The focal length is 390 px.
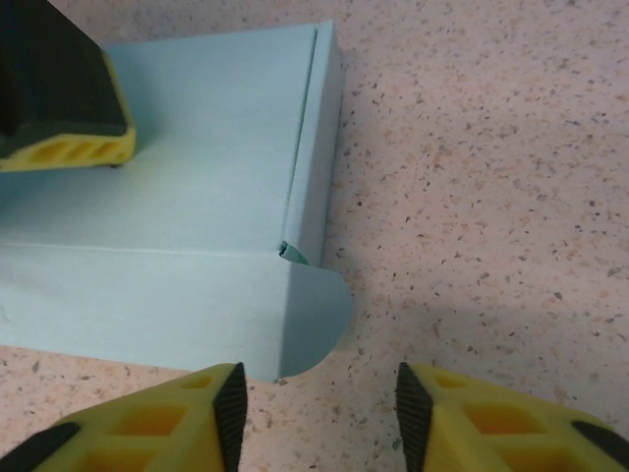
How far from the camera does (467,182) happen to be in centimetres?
16.3

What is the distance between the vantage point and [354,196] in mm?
172

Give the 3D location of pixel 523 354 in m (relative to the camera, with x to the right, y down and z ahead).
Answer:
(0.074, 0.041, 0.136)

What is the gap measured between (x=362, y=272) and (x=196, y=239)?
67 mm

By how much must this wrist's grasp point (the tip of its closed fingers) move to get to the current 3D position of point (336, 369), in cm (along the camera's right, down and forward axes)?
(0.7, 1.5, 5.5)

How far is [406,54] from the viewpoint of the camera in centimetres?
19.3

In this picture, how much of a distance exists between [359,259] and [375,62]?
0.345ft

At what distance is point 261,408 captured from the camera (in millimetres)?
149

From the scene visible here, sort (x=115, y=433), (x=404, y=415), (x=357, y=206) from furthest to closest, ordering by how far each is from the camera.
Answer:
(x=357, y=206)
(x=404, y=415)
(x=115, y=433)

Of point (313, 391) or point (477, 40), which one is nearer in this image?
point (313, 391)

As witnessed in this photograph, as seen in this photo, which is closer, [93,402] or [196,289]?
[196,289]

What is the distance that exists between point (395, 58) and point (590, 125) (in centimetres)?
9.3

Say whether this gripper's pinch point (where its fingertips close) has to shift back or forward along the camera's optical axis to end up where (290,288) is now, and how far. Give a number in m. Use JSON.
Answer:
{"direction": "forward", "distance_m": 0.033}

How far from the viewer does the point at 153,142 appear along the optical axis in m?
0.156

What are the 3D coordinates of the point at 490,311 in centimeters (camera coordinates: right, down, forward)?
(6.6, 2.7, 14.3)

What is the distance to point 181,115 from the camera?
6.18 inches

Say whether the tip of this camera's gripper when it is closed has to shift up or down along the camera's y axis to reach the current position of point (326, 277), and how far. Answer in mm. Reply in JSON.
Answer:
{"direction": "up", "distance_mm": 21}

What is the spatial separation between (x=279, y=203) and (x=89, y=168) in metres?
0.088

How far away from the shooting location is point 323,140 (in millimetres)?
154

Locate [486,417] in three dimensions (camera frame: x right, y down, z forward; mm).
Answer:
(31, 32, 70)

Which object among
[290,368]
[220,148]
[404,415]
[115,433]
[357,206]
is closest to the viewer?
[115,433]

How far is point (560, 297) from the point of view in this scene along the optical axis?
140mm

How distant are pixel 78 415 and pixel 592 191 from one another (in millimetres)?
179

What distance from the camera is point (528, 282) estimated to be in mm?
144

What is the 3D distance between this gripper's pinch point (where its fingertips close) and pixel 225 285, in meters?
0.052

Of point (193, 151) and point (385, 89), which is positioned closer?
point (193, 151)

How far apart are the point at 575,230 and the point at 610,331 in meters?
0.038
